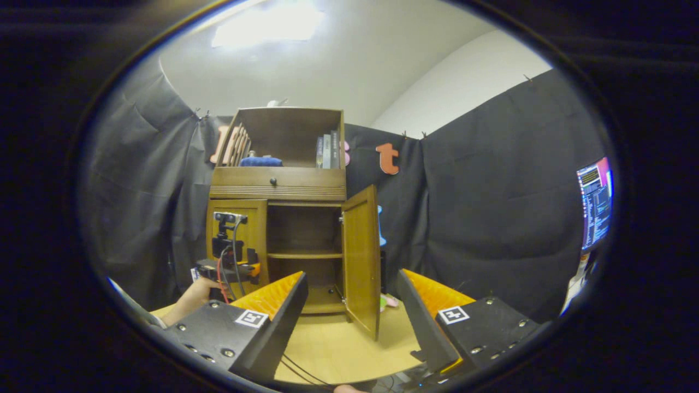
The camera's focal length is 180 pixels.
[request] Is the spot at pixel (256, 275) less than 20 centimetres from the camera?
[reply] no
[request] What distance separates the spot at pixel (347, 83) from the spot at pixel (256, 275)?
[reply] 266.2 centimetres
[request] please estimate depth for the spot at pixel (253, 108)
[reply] 73.1 centimetres
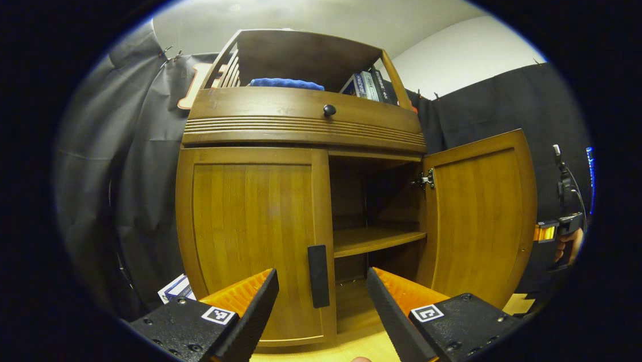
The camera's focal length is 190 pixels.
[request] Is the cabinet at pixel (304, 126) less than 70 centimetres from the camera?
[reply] yes
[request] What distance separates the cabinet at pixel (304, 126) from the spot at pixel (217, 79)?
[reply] 64.6 centimetres
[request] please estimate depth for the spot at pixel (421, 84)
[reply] 118.0 centimetres
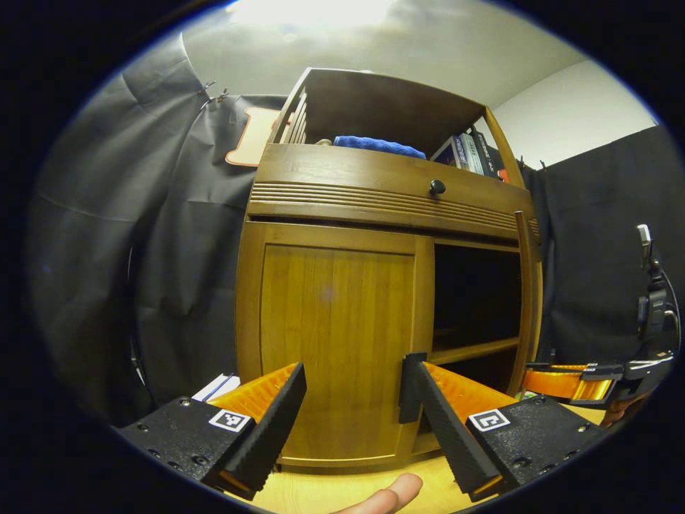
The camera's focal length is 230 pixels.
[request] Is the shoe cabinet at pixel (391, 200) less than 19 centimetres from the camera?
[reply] no
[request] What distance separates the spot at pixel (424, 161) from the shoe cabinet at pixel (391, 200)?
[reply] 11.8 centimetres
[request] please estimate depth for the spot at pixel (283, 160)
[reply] 30.6 centimetres
